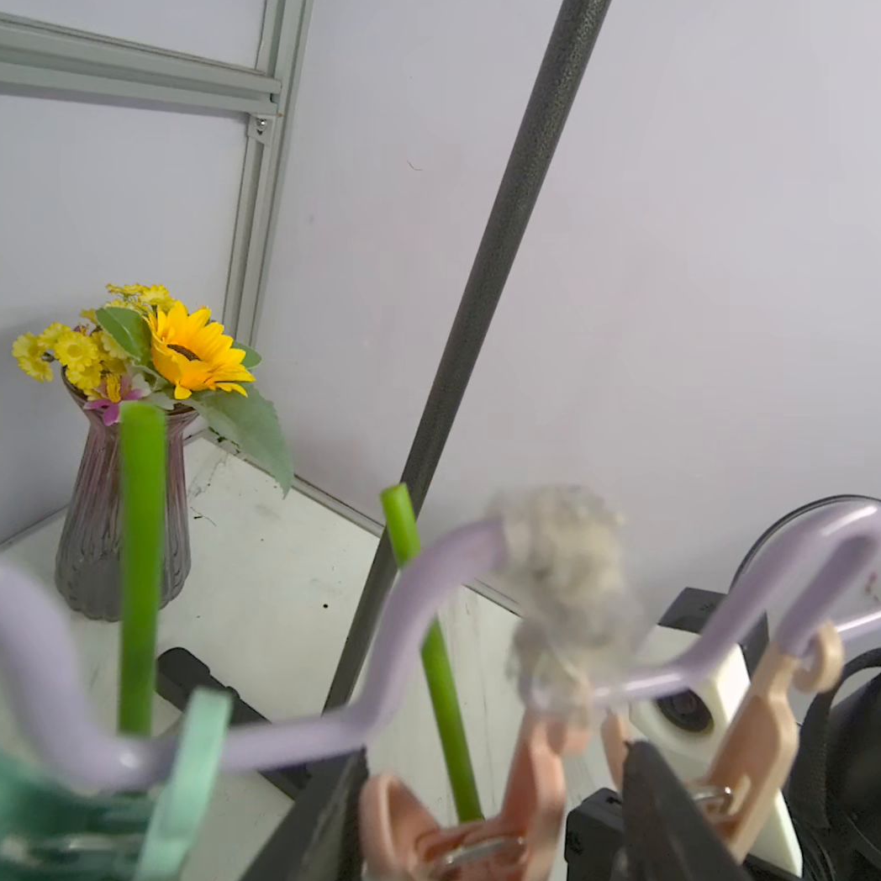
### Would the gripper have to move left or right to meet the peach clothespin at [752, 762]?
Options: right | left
right

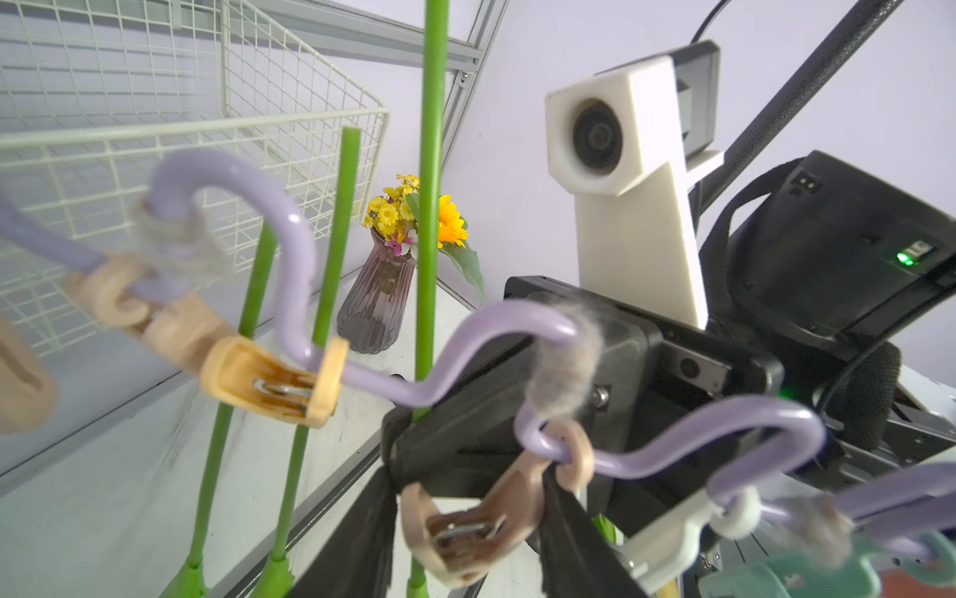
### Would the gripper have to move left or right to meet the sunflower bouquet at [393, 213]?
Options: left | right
left

